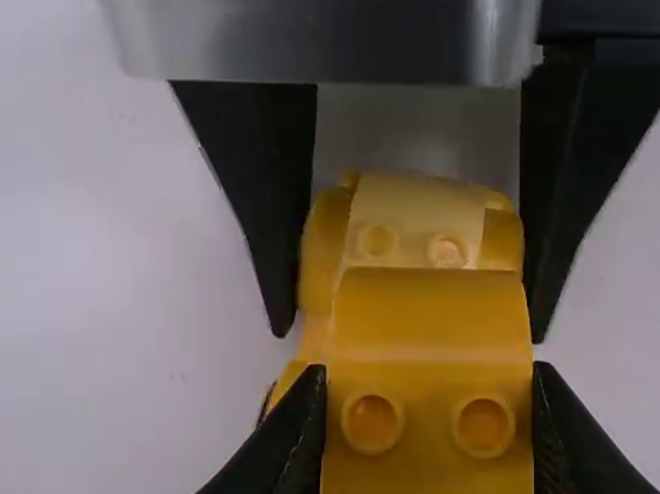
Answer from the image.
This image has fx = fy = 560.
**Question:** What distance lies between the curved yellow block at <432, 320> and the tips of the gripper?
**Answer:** Approximately 0.6 in

